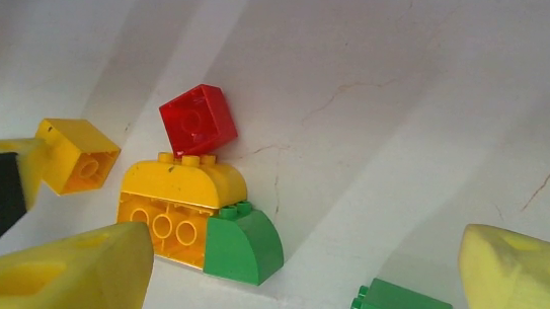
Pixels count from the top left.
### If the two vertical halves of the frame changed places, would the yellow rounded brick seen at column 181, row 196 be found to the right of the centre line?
Yes

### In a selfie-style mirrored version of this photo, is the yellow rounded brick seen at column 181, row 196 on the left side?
No

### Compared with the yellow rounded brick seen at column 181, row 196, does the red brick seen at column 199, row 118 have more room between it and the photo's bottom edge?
Yes

